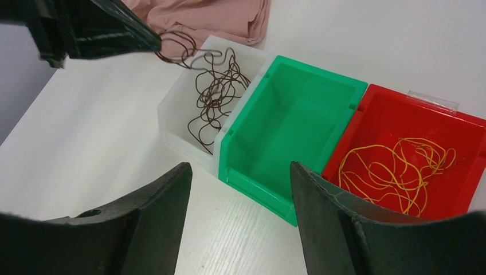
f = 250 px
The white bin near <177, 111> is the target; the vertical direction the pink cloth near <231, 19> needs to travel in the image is down.
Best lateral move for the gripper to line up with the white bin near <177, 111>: left.
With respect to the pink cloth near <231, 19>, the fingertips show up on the right side of the frame.
